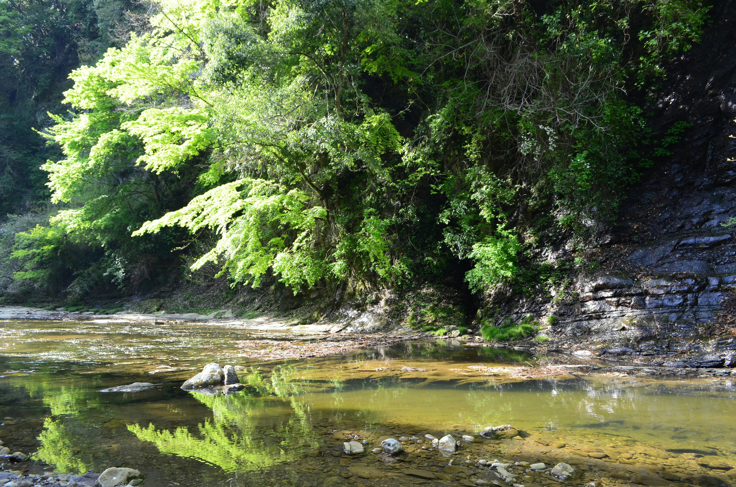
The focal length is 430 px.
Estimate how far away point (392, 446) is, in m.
3.299
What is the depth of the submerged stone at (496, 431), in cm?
365.4
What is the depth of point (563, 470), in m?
2.906
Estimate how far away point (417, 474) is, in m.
2.936
